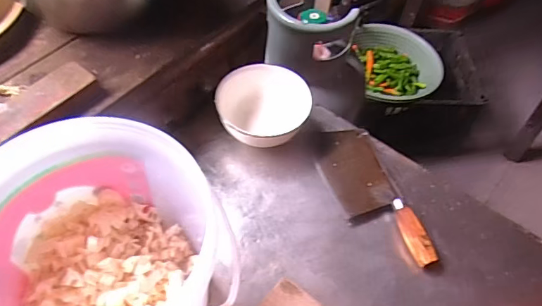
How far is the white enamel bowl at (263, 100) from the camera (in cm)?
71.6
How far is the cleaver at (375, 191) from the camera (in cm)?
66.5
